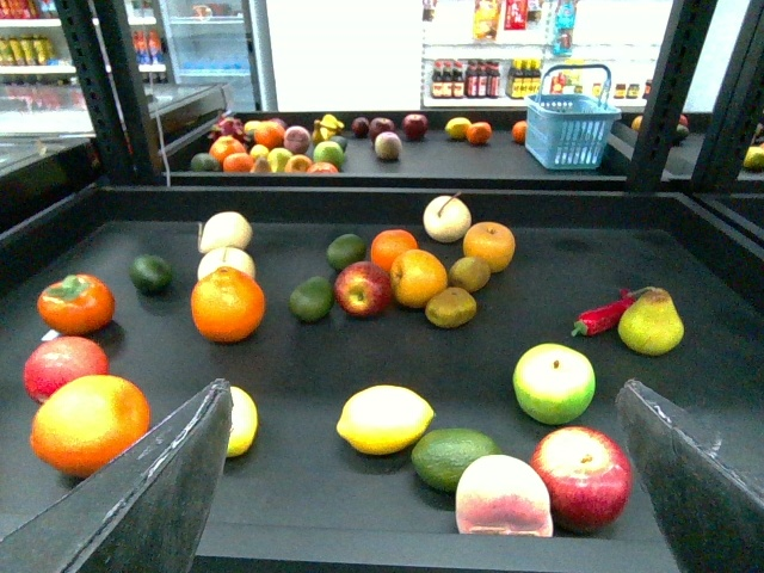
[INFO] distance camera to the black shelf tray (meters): 0.452
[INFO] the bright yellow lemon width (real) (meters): 0.079
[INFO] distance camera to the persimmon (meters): 0.667
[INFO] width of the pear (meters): 0.081
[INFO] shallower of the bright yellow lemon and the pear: bright yellow lemon
